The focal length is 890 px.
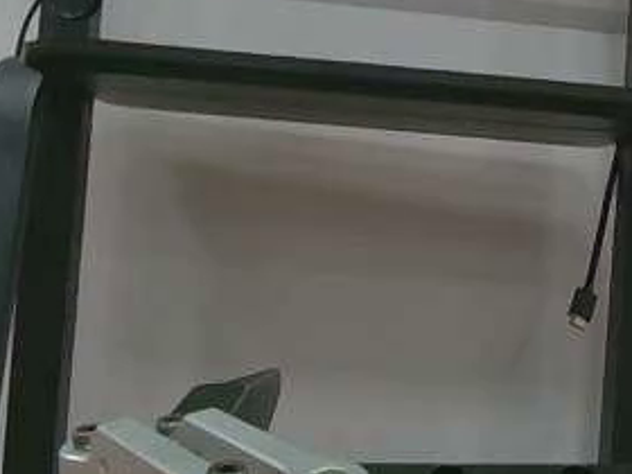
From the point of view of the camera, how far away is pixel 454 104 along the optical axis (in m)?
0.624

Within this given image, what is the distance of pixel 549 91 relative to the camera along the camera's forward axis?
597 mm

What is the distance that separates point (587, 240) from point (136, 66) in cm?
52.4

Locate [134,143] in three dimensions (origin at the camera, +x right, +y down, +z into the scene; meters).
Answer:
(-0.175, -0.093, 0.896)

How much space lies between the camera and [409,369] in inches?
36.05

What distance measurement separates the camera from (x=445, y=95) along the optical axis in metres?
0.608

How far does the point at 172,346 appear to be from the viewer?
907mm

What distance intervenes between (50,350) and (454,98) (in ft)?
1.317

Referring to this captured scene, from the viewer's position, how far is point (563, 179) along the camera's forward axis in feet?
2.991

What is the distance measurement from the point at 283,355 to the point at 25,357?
24.6 centimetres

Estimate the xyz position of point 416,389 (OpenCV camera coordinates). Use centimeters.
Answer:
(10.5, 15.7, 91.7)

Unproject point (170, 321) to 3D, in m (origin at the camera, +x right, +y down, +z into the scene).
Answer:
(-0.140, 0.083, 0.906)

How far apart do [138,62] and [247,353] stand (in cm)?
38.7

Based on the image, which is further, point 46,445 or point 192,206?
point 192,206

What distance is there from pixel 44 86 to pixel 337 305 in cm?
37.3

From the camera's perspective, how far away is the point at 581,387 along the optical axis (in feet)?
3.023

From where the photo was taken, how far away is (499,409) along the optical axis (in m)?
0.921

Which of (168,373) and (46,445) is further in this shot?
(168,373)

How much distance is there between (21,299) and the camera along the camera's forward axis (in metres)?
0.763

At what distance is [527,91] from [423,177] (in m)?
0.312

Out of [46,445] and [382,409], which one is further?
[382,409]
